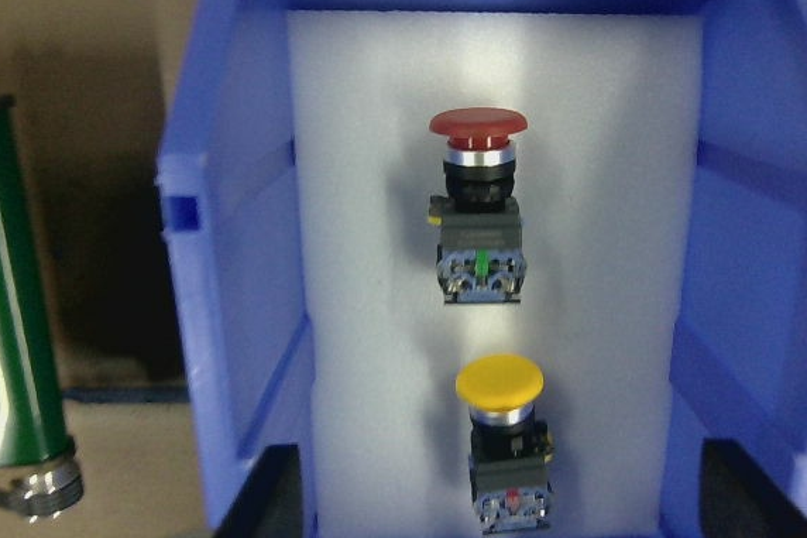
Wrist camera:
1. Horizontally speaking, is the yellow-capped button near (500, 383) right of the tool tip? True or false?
true
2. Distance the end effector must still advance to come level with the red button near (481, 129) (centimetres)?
9 centimetres
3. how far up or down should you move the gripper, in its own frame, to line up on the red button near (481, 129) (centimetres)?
8 centimetres up
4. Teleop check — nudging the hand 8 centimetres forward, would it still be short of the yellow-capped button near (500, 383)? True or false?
true
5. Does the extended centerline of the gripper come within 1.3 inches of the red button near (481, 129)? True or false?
false
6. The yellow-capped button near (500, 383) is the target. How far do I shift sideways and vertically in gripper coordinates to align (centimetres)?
1 centimetre to the right, 3 centimetres down
